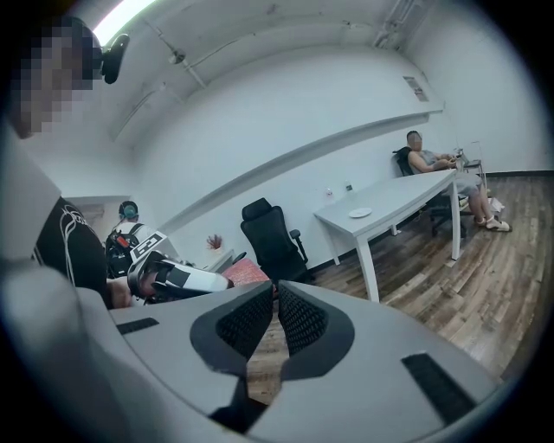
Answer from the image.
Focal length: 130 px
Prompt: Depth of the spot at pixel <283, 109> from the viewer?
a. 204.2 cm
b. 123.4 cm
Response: b. 123.4 cm

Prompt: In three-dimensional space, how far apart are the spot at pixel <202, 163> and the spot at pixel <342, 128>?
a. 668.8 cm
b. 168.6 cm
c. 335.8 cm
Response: b. 168.6 cm

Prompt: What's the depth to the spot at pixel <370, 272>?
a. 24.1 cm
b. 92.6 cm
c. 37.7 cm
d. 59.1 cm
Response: d. 59.1 cm

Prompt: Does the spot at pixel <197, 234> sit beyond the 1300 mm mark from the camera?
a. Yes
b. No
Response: a. Yes

